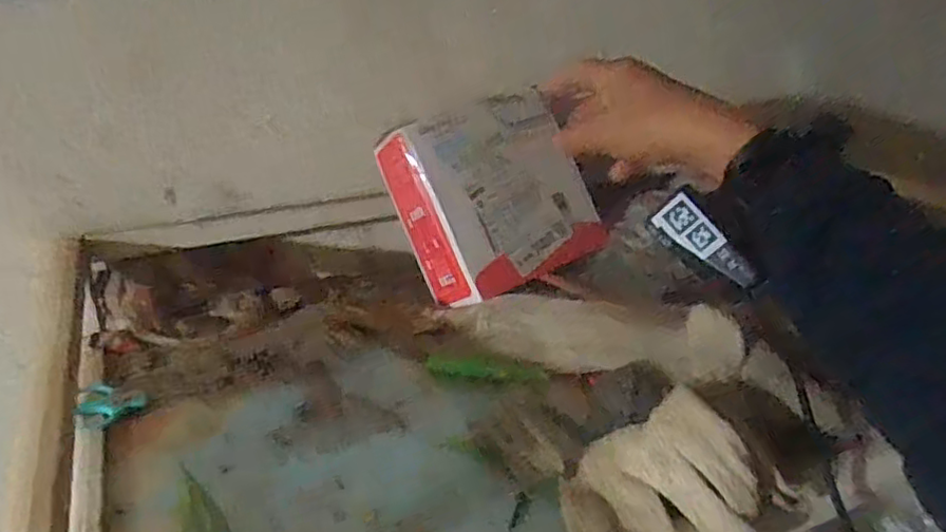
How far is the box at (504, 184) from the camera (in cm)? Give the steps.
Opposite edges: (453, 113), (525, 283)
Real span ~ 16.5 cm
Apparent span = sqrt((525 - 453)**2 + (283 - 113)**2) = 185 px
Focal length ~ 680 px
Depth = focal length * real span / apparent span = 680 * 16.5 / 185 = 60.6 cm
